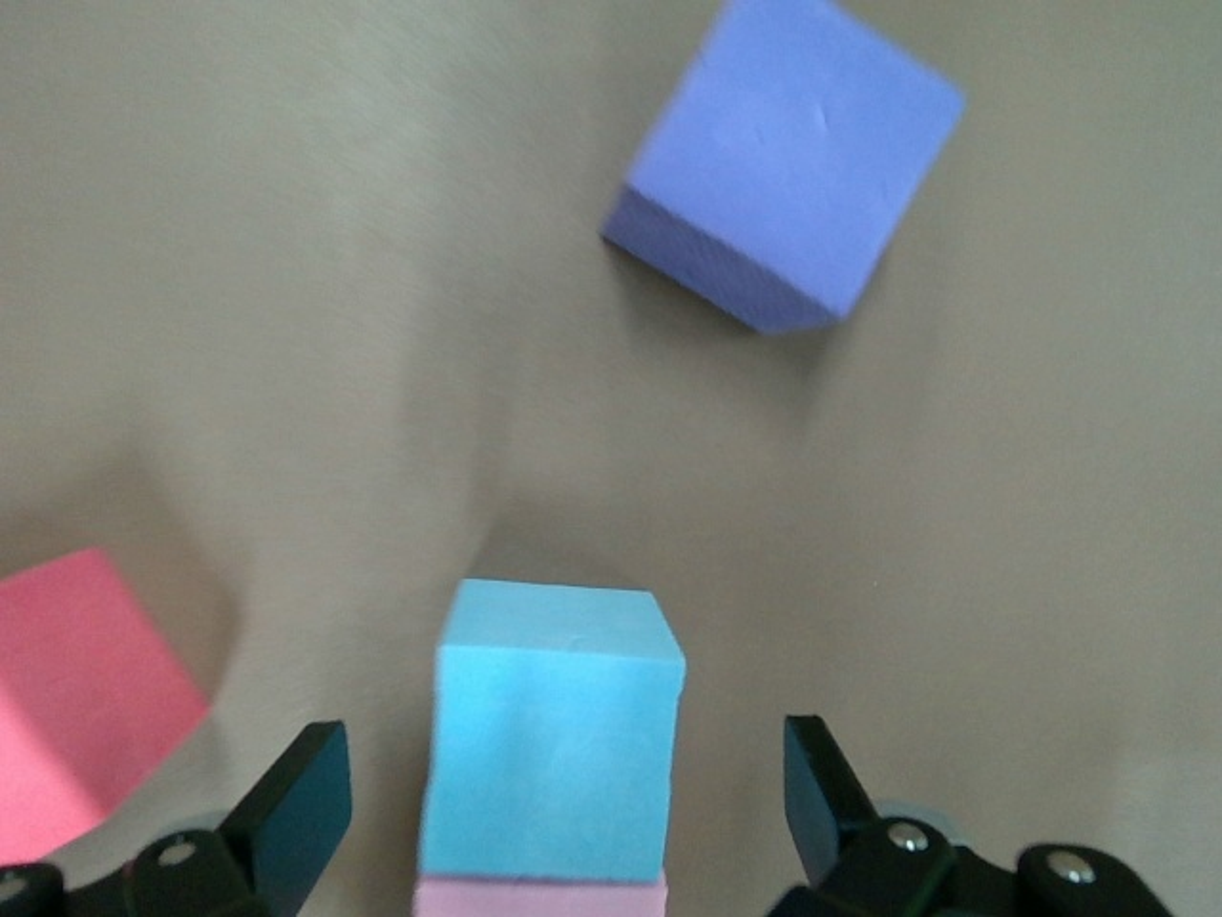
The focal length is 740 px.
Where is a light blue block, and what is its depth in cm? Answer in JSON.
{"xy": [558, 677], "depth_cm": 17.3}
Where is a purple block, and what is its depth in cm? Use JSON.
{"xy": [799, 134], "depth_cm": 16.9}
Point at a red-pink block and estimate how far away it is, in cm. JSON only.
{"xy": [100, 698], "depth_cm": 18.5}
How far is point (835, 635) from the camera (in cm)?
24.8
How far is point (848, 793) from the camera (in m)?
0.117
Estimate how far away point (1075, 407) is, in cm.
24.8
